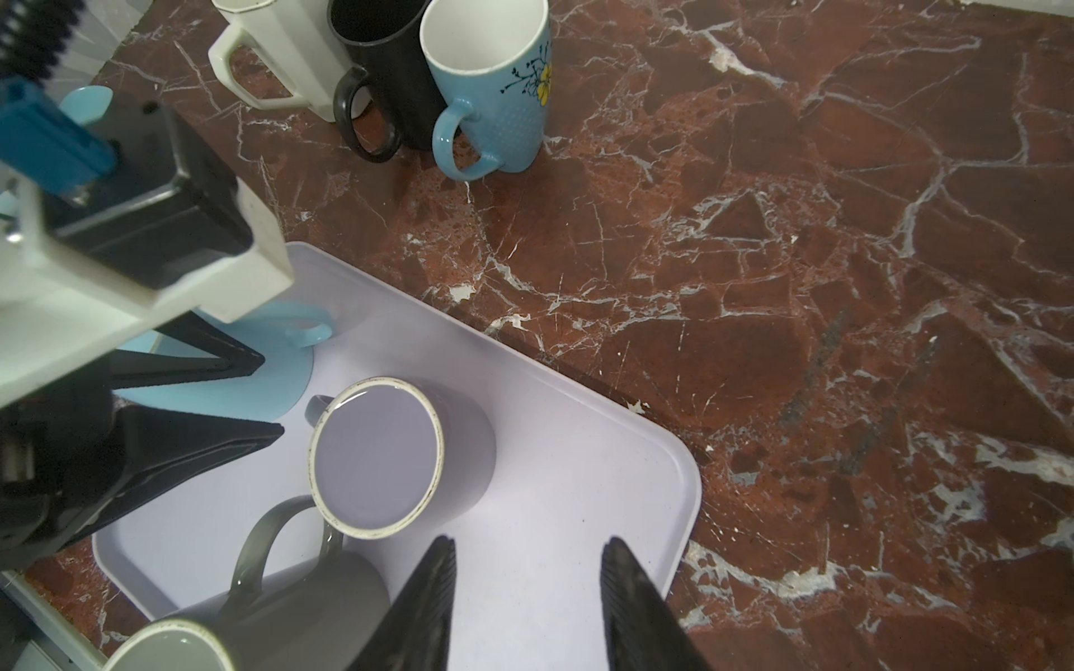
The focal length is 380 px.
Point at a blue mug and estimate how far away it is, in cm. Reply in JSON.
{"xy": [486, 43], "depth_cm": 27.7}
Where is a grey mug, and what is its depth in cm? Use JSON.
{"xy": [300, 618], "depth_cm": 18.9}
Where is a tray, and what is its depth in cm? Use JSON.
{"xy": [594, 476], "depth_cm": 25.3}
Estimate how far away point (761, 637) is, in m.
0.220
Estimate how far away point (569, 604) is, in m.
0.236
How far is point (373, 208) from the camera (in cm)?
34.2
